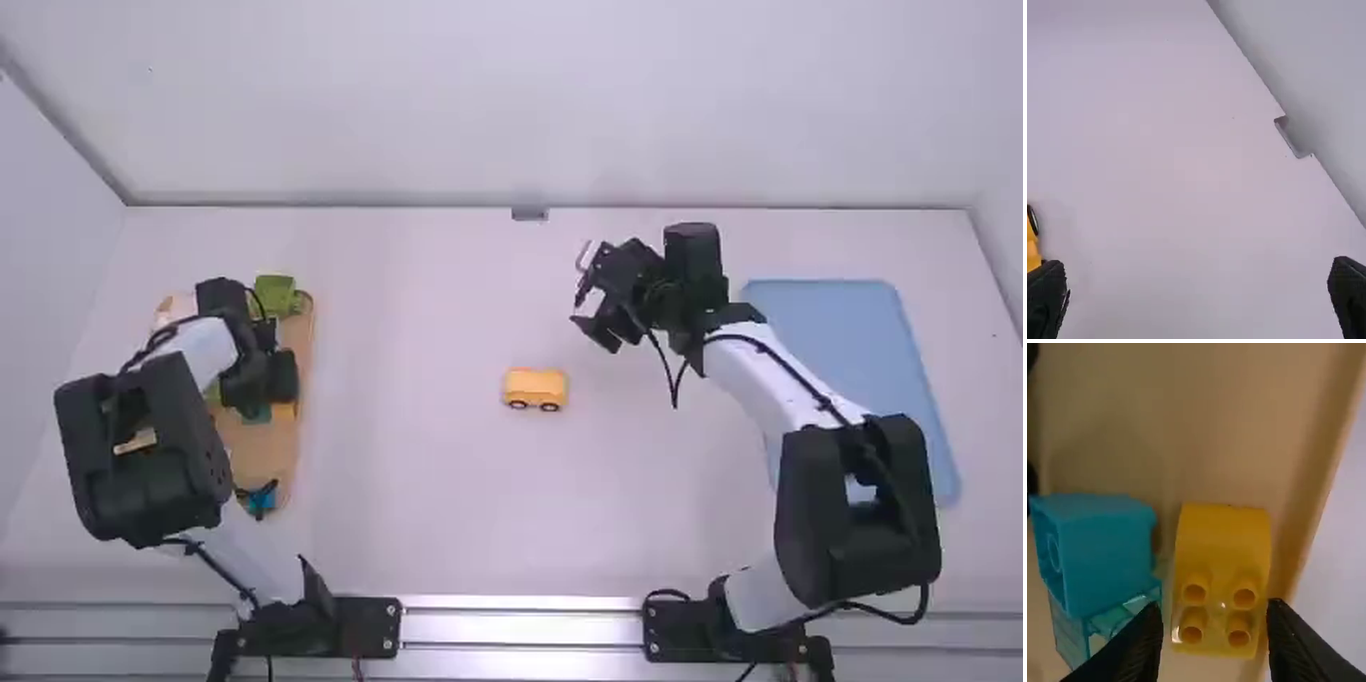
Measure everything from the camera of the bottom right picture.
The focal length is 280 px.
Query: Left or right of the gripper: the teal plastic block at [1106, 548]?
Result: Should be left.
